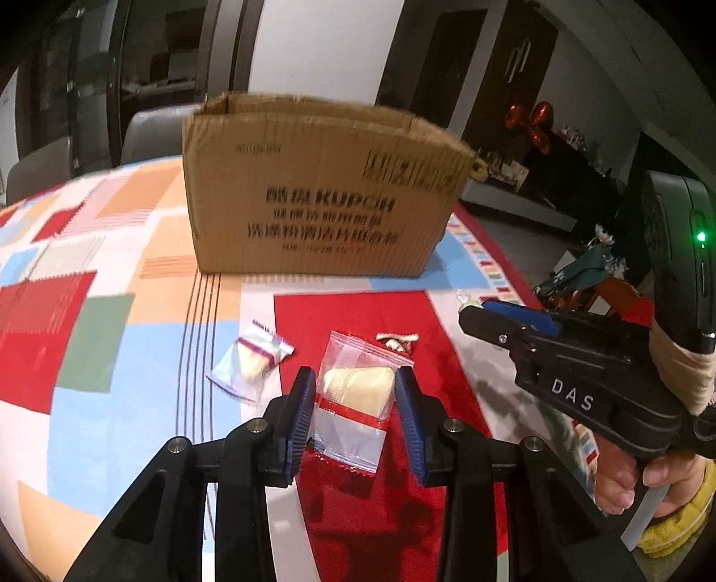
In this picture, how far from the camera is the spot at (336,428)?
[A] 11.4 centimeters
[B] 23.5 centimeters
[A] 11.4 centimeters
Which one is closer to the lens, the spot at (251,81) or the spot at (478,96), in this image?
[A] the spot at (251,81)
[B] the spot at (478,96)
[A] the spot at (251,81)
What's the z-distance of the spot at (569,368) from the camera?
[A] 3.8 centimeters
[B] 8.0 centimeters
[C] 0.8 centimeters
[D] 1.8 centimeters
[B] 8.0 centimeters
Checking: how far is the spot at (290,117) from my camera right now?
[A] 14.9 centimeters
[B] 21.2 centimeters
[A] 14.9 centimeters
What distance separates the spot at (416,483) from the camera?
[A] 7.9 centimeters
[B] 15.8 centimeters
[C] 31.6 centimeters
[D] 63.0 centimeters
[B] 15.8 centimeters
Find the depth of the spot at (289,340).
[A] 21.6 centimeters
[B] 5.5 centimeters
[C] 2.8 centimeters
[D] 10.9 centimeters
[A] 21.6 centimeters
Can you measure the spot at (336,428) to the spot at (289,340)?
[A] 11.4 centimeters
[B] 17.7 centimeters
[A] 11.4 centimeters
